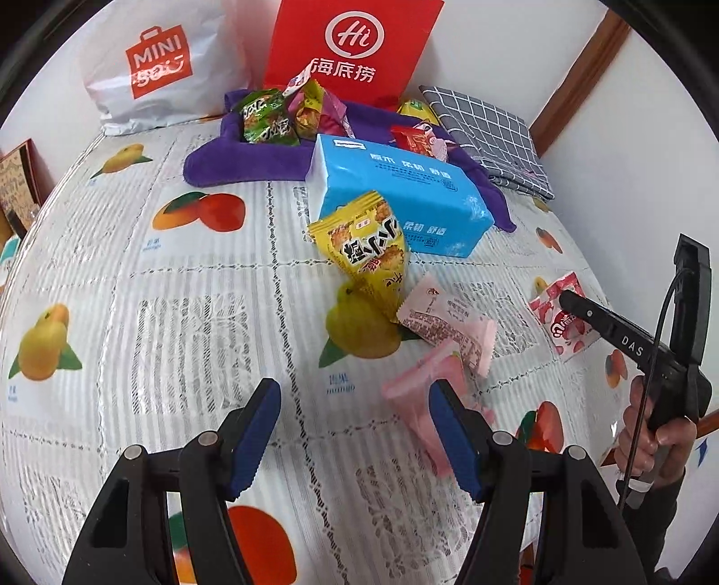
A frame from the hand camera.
The scene depth at the yellow packet at 363,238 is 164 mm.
The scene depth at the purple towel is 201 mm.
The scene depth at the green packet at 263,110 is 216 mm.
The scene depth at the red packet at 570,334 is 207 mm.
From one end to the other, the yellow packet at 363,238 is roughly 73 mm.
To grasp the yellow packet at 363,238, the gripper must open about 44 mm.
A string stretched from the purple towel at 223,161 to the green packet at 263,110 would measure 75 mm.
The red packet at 570,334 lies at a distance from the yellow packet at 363,238 of about 219 mm.
